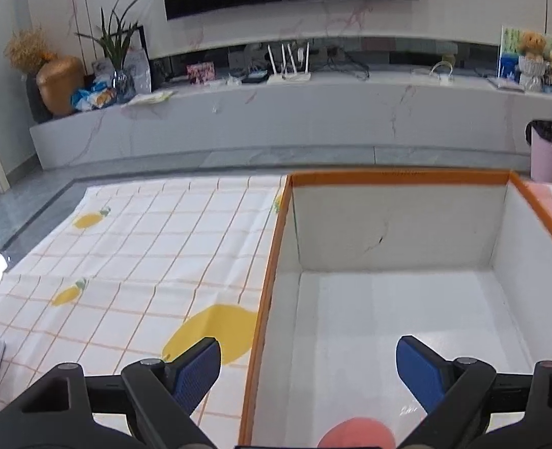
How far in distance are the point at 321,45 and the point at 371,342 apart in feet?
5.70

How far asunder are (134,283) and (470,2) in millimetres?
1880

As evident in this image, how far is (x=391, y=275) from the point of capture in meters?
0.38

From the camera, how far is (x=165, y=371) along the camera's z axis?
0.337ft

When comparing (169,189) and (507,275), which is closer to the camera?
(507,275)

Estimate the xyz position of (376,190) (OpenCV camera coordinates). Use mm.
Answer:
(91, -32, 338)

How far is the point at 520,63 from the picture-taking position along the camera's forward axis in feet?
4.75

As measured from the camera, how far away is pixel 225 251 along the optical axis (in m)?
0.45

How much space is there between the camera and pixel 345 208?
1.152 feet

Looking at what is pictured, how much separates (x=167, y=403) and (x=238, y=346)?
25.7 centimetres

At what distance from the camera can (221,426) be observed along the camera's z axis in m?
0.26

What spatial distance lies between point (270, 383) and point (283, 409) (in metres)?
0.05

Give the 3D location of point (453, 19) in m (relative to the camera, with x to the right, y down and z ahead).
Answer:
(0.829, -1.019, 1.506)

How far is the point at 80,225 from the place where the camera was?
1.835 ft

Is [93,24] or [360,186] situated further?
[93,24]

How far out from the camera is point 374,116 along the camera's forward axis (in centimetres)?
163.0

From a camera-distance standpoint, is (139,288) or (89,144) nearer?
(139,288)

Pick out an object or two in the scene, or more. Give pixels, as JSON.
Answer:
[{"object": "soft pink ball", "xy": [356, 432]}]
